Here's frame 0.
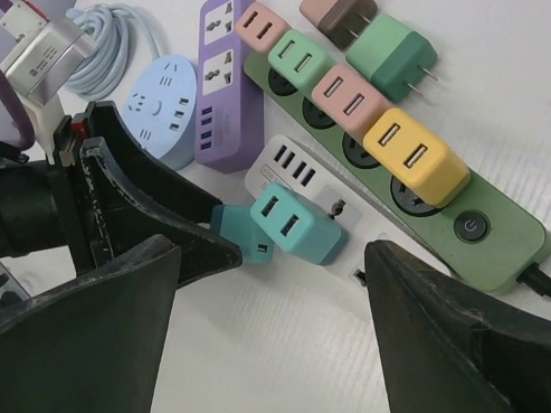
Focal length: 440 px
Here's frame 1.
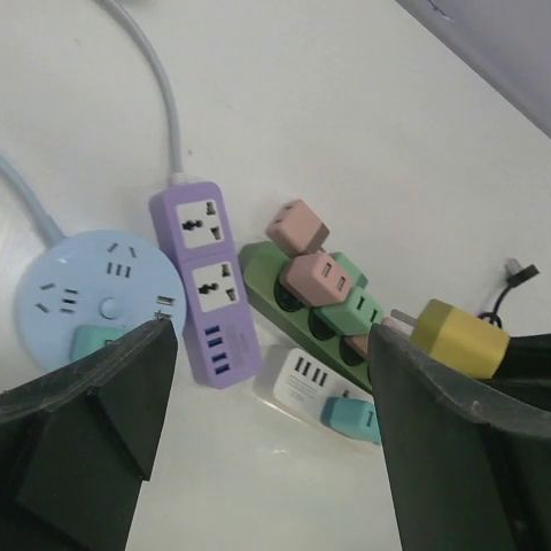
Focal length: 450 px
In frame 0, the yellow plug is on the right.
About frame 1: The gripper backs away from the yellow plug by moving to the left.
